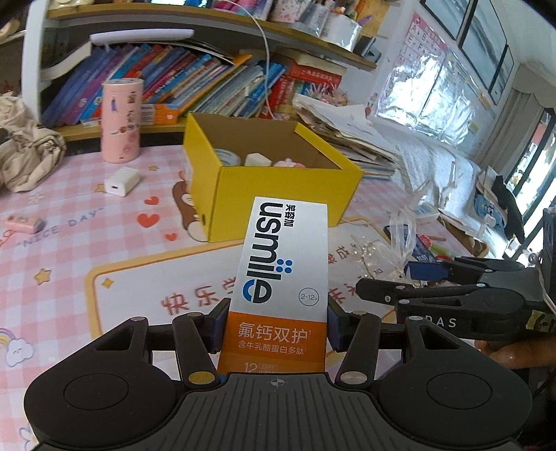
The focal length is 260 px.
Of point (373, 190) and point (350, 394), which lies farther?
point (373, 190)

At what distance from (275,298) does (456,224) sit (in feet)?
4.87

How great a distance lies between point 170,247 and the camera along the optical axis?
32.1 cm

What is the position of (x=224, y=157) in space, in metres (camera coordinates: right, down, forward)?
(-0.107, -0.160, 0.480)

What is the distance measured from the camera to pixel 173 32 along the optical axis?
355 mm

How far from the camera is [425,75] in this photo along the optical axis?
1.16m

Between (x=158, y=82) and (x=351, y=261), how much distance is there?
1.900 ft

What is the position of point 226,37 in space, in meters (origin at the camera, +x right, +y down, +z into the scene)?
(-0.147, -0.568, 0.552)

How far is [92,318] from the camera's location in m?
0.21

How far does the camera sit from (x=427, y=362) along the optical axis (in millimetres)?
60

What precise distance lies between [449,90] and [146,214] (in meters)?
2.07

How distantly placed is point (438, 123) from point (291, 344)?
7.067 ft

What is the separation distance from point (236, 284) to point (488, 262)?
22.1 centimetres

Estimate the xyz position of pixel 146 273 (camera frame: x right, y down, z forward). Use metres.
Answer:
(-0.159, 0.040, 0.280)

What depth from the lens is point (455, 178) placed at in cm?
142.8

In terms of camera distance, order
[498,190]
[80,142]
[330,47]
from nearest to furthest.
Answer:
1. [80,142]
2. [330,47]
3. [498,190]

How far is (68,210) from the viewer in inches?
12.01

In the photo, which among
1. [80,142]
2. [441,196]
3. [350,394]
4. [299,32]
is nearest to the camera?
[350,394]

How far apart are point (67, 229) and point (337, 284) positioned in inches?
15.76

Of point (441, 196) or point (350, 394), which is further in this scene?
point (441, 196)

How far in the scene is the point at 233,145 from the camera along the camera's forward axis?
1.582 ft

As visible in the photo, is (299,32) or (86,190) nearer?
(86,190)

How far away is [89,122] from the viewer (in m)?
0.43
